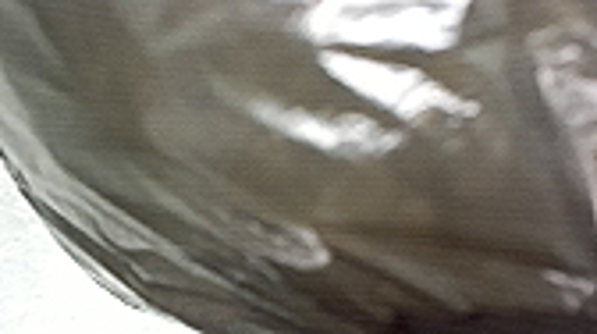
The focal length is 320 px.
Estimate depth: the surface at x=12, y=282. A rough figure will do.
Answer: Its depth is about 59 centimeters.
